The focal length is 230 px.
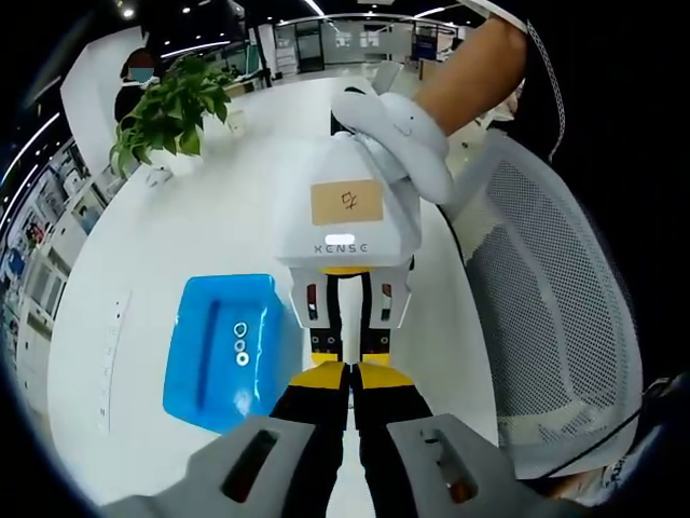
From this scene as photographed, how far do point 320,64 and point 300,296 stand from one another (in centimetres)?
676.0

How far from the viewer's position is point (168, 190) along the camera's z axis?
0.468 m

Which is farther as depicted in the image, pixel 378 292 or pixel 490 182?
pixel 490 182

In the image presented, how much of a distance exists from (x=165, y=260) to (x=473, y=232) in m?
0.548

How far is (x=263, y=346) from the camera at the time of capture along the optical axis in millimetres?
189

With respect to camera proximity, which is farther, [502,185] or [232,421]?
[502,185]

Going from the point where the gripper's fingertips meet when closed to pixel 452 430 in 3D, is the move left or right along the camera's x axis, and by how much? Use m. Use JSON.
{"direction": "right", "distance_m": 0.026}

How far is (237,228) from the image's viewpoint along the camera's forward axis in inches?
13.69

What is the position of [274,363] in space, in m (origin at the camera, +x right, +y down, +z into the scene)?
(-0.078, 0.107, 0.211)

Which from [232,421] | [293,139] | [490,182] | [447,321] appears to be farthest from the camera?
[293,139]

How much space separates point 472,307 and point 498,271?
0.274 ft

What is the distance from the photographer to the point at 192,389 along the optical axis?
0.611ft

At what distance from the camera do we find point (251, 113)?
78.3 cm

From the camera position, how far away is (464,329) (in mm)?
232

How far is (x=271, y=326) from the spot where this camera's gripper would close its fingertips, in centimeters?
13.2

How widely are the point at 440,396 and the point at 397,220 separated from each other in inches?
8.08

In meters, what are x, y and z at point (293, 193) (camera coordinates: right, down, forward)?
(-0.021, -0.025, 0.081)

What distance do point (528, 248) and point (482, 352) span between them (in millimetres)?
144

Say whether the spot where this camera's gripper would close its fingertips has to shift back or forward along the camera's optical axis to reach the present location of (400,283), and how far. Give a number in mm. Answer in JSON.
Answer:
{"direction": "forward", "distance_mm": 36}

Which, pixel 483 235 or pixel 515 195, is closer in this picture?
pixel 515 195

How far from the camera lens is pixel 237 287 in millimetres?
238

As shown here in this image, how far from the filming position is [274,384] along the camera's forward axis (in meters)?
0.201

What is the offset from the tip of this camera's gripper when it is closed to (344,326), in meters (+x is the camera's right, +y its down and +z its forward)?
(-0.009, 0.015, 0.130)

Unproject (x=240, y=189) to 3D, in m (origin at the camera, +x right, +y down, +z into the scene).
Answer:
(-0.223, -0.145, 0.416)

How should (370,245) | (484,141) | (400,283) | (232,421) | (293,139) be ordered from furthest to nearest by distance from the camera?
(293,139) > (484,141) > (232,421) > (400,283) > (370,245)

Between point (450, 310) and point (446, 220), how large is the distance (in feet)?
0.541

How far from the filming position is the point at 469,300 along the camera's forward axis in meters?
0.252
